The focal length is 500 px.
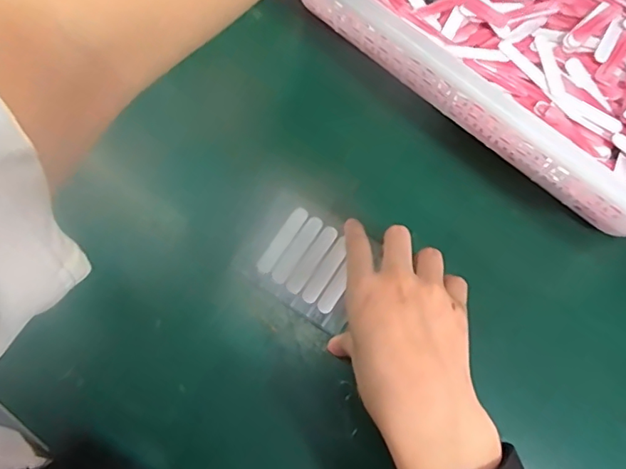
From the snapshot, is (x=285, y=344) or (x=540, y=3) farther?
(x=540, y=3)

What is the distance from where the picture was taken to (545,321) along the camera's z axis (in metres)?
0.342

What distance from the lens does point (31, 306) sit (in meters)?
0.189

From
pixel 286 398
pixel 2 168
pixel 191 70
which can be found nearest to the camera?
pixel 2 168

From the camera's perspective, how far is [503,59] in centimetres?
38.1

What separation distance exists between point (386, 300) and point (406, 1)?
0.259 metres

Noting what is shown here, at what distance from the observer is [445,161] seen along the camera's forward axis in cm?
36.7

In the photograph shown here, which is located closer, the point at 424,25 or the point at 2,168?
the point at 2,168

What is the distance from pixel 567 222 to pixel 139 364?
1.007ft

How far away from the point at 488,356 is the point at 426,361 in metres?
0.131

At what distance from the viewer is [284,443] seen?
0.320 m

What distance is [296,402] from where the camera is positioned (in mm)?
325

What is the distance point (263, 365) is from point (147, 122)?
0.606ft

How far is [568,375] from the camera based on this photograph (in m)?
0.332

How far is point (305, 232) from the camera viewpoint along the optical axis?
1.118 ft

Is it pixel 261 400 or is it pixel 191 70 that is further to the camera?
pixel 191 70

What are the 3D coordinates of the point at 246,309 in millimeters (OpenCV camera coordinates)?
(-45, 51, 339)

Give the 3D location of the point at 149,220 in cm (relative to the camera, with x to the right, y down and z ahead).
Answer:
(-11.5, -0.9, 35.1)

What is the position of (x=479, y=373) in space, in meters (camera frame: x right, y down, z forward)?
(0.111, 0.093, 0.336)

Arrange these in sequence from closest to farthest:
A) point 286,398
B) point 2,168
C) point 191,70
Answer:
point 2,168, point 286,398, point 191,70

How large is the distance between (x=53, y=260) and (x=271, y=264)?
0.165 metres

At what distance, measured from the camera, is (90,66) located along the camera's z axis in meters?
0.174

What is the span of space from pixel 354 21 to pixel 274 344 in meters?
0.229
